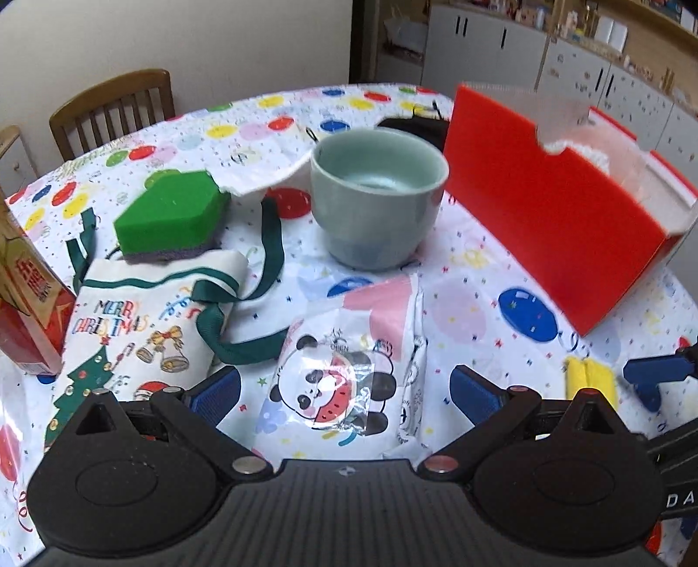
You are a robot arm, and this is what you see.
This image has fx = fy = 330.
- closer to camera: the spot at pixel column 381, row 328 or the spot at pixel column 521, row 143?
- The spot at pixel column 381, row 328.
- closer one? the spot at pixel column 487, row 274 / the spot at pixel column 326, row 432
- The spot at pixel column 326, row 432.
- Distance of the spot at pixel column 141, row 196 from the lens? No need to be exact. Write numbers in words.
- Twenty centimetres.
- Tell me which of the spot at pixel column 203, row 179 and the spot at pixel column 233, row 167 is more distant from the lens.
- The spot at pixel column 233, row 167.
